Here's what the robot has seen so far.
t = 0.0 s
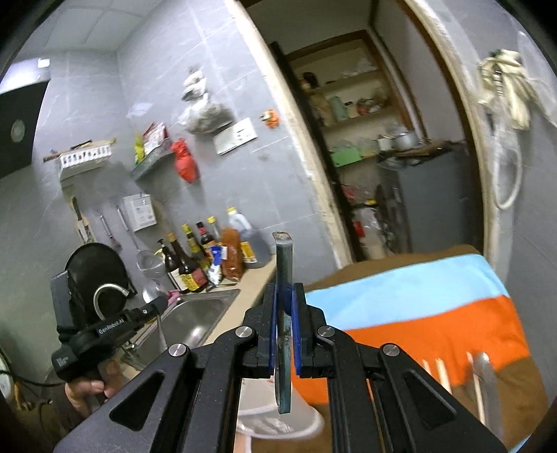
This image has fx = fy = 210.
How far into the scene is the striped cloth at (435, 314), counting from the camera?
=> 301 millimetres
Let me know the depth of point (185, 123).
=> 672 millimetres
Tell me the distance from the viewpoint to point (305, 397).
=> 274 millimetres
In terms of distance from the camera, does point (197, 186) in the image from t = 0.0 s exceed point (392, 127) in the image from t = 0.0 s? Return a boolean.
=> false
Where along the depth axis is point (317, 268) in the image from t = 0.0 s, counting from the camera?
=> 882 millimetres
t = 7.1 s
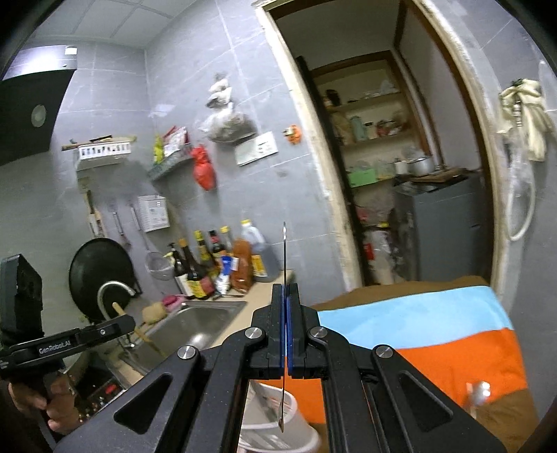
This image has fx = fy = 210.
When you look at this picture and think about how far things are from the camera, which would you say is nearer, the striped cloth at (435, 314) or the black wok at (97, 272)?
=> the striped cloth
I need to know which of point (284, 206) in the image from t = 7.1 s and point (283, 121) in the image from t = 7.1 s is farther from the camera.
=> point (284, 206) in the image from t = 7.1 s
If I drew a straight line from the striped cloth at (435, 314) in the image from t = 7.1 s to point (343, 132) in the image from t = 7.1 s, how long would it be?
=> 1821 millimetres
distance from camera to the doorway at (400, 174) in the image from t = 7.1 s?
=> 1631 millimetres
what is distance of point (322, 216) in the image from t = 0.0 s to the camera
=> 790 millimetres
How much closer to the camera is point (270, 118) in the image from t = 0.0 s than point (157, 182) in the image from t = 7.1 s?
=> 264 millimetres
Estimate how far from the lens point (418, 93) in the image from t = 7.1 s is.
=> 1228 millimetres
